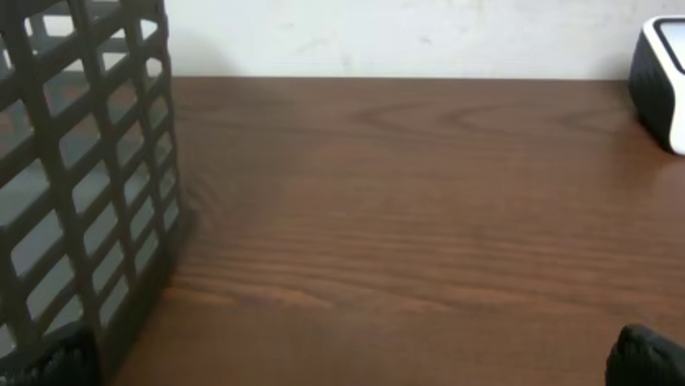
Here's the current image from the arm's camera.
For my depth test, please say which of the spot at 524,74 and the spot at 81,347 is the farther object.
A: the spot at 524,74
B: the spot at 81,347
A
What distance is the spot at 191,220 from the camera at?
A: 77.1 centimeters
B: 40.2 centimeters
B
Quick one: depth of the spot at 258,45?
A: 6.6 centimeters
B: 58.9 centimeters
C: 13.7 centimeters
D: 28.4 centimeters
B
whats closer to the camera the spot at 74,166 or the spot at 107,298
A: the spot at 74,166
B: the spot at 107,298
A
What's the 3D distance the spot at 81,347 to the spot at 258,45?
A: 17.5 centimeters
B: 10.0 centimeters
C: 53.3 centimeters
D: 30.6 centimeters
C
